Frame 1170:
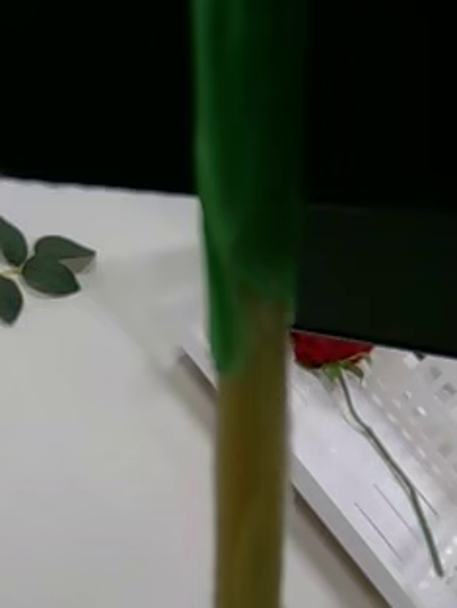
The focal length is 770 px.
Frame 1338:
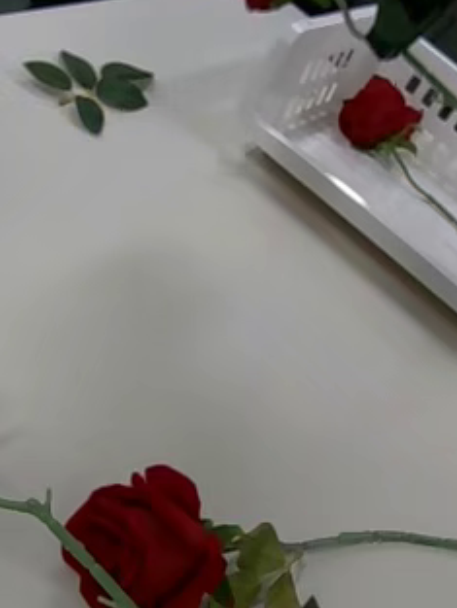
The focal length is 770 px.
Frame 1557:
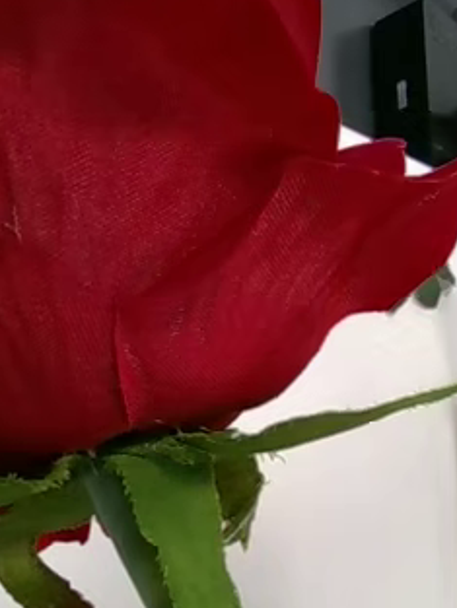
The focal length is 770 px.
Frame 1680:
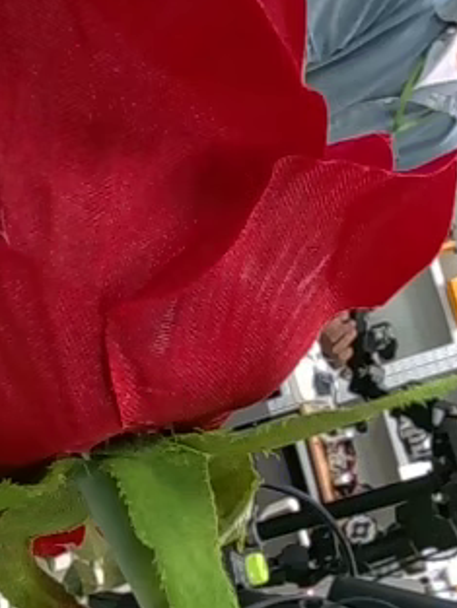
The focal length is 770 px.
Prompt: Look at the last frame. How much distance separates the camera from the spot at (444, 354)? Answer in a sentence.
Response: The camera is separated from the spot at (444, 354) by 542.8 centimetres.

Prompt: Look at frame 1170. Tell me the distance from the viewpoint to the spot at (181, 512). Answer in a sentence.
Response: The distance between the camera and the spot at (181, 512) comes out to 56.9 centimetres.

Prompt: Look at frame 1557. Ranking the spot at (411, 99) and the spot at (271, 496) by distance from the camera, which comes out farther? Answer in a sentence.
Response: Of the spot at (411, 99) and the spot at (271, 496), the more distant from the viewpoint is the spot at (411, 99).

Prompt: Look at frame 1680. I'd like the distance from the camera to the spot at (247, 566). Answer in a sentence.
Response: The z-distance from the camera to the spot at (247, 566) is 75.2 centimetres.

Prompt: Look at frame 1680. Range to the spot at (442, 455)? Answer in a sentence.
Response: The range from the camera to the spot at (442, 455) is 108.3 centimetres.

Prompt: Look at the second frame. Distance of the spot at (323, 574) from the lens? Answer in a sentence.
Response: Looking through the camera, the spot at (323, 574) is about 46.6 centimetres away.

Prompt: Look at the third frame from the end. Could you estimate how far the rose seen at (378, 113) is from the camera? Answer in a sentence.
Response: From where the picture was taken, the rose seen at (378, 113) is about 85.9 centimetres away.

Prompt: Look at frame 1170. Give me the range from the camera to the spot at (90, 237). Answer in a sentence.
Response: The z-distance from the camera to the spot at (90, 237) is 74.5 centimetres.

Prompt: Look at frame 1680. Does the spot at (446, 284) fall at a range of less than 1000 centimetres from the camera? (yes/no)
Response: Yes

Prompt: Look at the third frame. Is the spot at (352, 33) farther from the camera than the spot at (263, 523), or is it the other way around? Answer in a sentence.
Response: Between the spot at (352, 33) and the spot at (263, 523), the greater distance from the camera belongs to the spot at (352, 33).

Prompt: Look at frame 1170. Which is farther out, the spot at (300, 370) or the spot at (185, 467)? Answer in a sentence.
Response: In terms of distance to the camera, between the spot at (300, 370) and the spot at (185, 467) the larger belongs to the spot at (300, 370).

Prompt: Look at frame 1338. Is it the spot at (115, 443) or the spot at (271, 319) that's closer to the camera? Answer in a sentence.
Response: Weighing the spot at (115, 443) against the spot at (271, 319) for camera distance, the nearer is the spot at (115, 443).

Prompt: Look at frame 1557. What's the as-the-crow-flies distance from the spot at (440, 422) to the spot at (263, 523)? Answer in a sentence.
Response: From the spot at (440, 422) to the spot at (263, 523) it is 30.1 centimetres.

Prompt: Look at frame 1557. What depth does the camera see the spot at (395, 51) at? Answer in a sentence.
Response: The picture puts the spot at (395, 51) at a depth of 237.5 centimetres.

